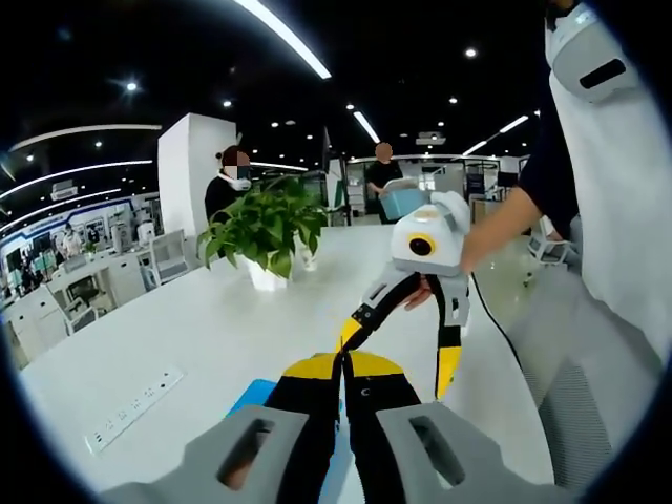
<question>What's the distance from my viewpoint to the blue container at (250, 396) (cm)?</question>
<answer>22.1 cm</answer>
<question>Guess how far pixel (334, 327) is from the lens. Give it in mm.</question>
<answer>455 mm</answer>
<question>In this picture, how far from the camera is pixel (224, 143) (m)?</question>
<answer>2.899 m</answer>
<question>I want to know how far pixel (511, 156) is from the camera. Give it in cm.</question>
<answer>435.8 cm</answer>
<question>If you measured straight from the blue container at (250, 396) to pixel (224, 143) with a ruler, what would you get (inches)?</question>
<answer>147.4 in</answer>
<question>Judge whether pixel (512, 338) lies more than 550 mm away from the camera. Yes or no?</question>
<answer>No</answer>
